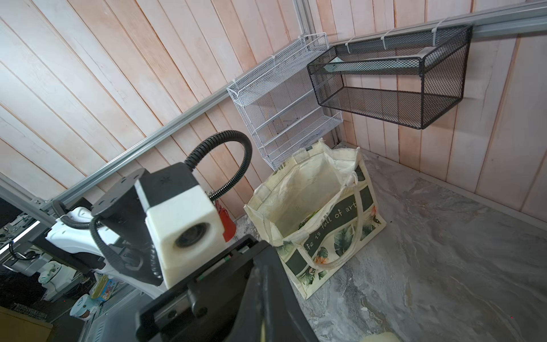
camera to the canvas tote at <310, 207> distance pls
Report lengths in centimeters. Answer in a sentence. The estimated depth of the canvas tote at <310, 207> from the camera is 58.0cm.
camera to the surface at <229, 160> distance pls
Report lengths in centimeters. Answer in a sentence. The estimated depth of the surface at <229, 160> from the camera is 77.7cm.
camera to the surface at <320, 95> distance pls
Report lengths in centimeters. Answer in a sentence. The estimated depth of the surface at <320, 95> from the camera is 64.6cm.
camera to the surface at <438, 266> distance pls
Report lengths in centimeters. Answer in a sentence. The estimated depth of the surface at <438, 266> from the camera is 41.2cm.
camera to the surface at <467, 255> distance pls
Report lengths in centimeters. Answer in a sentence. The estimated depth of the surface at <467, 255> from the camera is 40.3cm.
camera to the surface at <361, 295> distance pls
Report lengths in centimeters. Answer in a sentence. The estimated depth of the surface at <361, 295> from the camera is 43.7cm.
